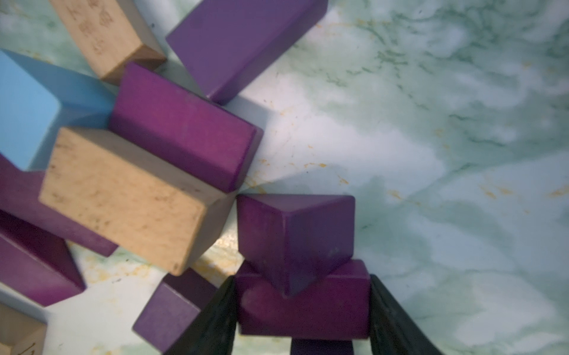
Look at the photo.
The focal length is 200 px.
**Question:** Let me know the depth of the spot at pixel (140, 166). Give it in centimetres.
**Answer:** 7 cm.

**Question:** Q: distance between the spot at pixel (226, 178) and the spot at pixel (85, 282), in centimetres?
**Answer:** 10 cm.

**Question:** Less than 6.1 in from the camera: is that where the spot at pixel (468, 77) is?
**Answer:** Yes.

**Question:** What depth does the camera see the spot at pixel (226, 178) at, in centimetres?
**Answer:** 8 cm.

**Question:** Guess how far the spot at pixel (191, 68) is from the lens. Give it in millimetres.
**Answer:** 80 mm.

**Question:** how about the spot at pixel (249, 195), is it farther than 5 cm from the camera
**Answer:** Yes.

